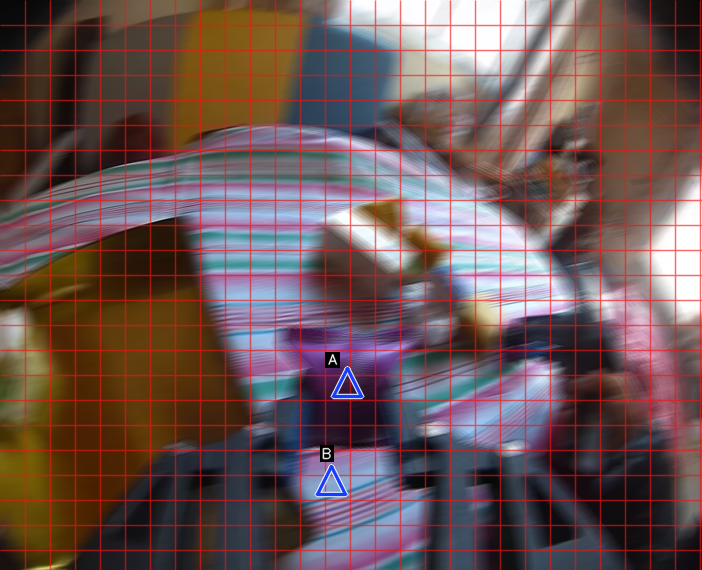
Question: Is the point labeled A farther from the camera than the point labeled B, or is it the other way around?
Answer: The point labeled B.

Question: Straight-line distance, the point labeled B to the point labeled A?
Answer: About 12.6 centimeters.

